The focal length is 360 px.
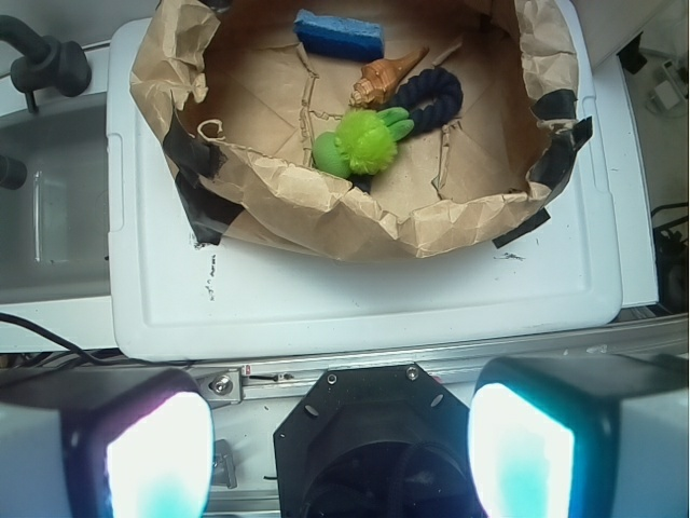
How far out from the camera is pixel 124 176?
0.288 metres

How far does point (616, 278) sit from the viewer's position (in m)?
0.268

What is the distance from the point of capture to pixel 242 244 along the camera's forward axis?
0.281m

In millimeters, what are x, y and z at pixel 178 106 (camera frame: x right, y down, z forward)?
(-74, -78, 171)

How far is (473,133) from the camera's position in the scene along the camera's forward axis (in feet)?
0.912

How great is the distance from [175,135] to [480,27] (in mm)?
260

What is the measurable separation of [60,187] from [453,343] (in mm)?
353

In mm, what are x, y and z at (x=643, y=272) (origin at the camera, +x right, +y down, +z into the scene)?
(256, 7, 268)

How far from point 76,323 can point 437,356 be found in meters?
0.295

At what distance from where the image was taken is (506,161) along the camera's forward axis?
0.276 m

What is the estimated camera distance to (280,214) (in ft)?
0.580

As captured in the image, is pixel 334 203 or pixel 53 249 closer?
pixel 334 203

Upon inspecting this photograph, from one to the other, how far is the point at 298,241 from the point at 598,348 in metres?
0.254

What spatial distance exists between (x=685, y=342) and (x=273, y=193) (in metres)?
0.351

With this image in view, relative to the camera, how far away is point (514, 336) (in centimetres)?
26.9

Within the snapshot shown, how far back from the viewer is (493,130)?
278 millimetres

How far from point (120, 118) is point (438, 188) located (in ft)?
0.891

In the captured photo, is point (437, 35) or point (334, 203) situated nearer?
point (334, 203)

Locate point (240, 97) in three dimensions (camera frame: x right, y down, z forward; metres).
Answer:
(-0.070, -0.134, 0.282)

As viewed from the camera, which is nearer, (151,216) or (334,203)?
(334,203)

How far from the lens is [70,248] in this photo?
0.290m
